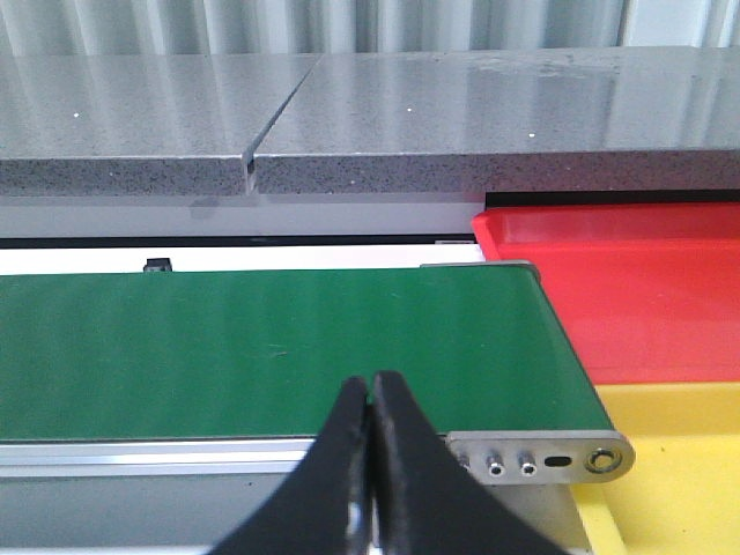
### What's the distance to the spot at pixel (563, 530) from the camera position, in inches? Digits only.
11.0

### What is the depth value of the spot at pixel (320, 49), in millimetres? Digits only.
1087

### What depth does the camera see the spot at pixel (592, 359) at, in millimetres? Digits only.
401

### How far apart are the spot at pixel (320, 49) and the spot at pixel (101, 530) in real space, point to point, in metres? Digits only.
0.970

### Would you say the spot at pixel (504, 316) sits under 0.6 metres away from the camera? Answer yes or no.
yes

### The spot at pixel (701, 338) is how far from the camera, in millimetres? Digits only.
417

